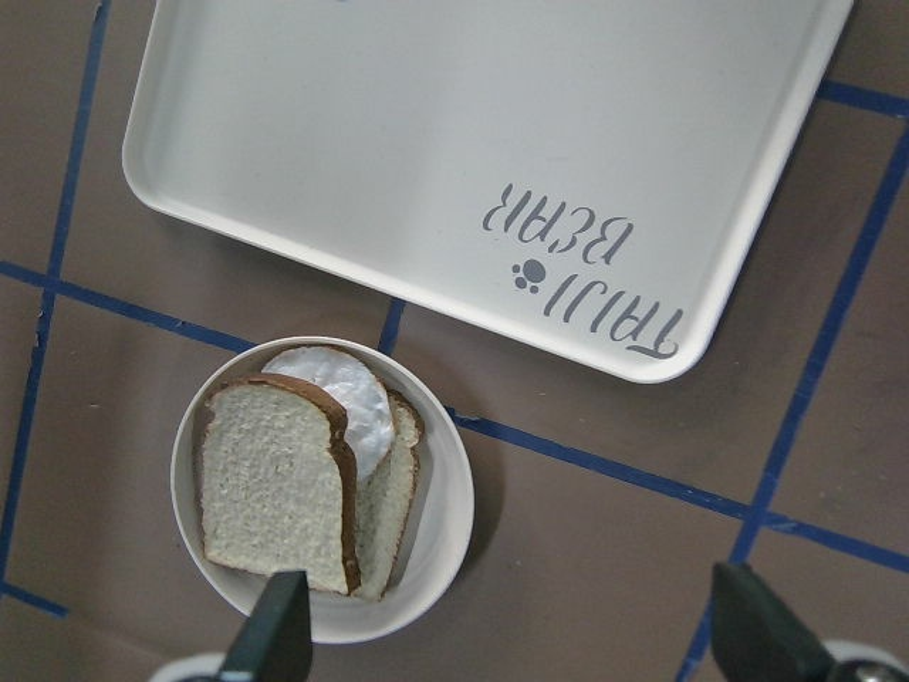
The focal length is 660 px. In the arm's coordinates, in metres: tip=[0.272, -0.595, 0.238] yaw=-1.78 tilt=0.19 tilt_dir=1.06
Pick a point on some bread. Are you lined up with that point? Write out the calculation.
Bread: at (279, 465)
Where the gripper would land: (552, 412)
Offset right in the picture ≈ -0.160 m
Offset up in the picture ≈ -0.026 m
Picture right, in the arm's axes = (cos(yaw), sin(yaw)) = (cos(-1.78), sin(-1.78)) = (-0.208, -0.978)
Picture up, in the arm's axes = (-sin(yaw), cos(yaw)) = (0.978, -0.208)
Move = offset right * picture right + offset up * picture up = -0.160 * (-0.208, -0.978) + (-0.026) * (0.978, -0.208) = (0.008, 0.162) m
New position = tip + move = (0.272, -0.595) + (0.008, 0.162) = (0.280, -0.433) m
Distance to move = sqrt(0.008^2 + 0.162^2) = 0.162 m
Lined up (within 0.02 m)? 0.162 >= 0.02, so no
